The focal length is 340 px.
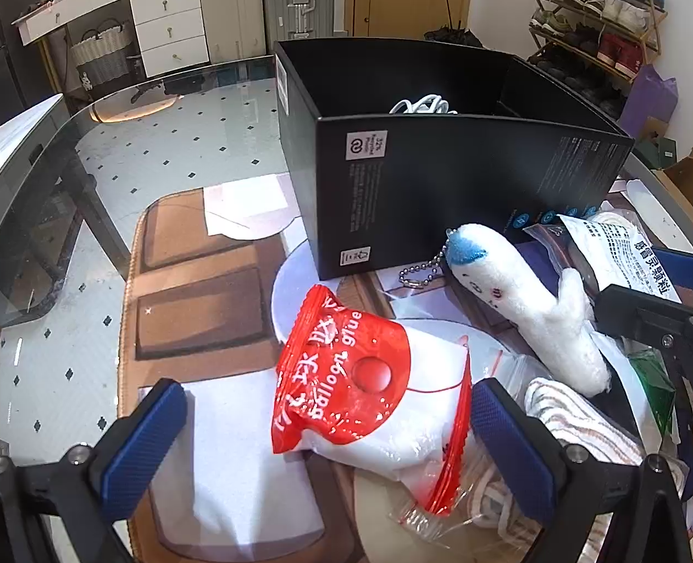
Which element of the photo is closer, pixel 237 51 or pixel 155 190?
pixel 155 190

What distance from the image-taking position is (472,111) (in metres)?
0.219

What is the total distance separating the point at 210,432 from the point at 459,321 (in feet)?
0.348

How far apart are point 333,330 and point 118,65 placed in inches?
76.22

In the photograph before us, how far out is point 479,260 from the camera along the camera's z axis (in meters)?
0.111

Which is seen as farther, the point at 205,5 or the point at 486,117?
the point at 205,5

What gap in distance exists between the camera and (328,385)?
9.3 cm

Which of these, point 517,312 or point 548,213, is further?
point 548,213

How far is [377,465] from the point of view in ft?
0.285

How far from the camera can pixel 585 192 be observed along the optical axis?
5.72 inches

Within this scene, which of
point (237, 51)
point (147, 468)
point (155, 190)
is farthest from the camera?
point (237, 51)

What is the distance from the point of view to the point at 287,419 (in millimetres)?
89

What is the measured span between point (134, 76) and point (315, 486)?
1976mm

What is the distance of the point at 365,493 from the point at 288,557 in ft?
0.111

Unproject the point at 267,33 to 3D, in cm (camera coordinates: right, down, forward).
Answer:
(-37.4, -123.3, 131.0)

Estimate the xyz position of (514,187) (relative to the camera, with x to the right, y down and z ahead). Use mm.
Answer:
(72, -40, 127)

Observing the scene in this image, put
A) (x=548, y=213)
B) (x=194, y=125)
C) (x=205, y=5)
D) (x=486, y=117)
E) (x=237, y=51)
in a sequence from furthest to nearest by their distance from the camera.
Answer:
(x=237, y=51) > (x=205, y=5) > (x=194, y=125) > (x=548, y=213) > (x=486, y=117)

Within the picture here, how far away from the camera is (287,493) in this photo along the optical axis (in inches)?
3.64

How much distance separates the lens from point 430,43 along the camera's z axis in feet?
0.561

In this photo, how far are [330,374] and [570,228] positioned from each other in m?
0.129

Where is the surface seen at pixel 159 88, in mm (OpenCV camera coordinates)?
(-233, -246, 327)

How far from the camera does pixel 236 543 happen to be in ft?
0.262

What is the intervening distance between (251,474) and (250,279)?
8.1 centimetres
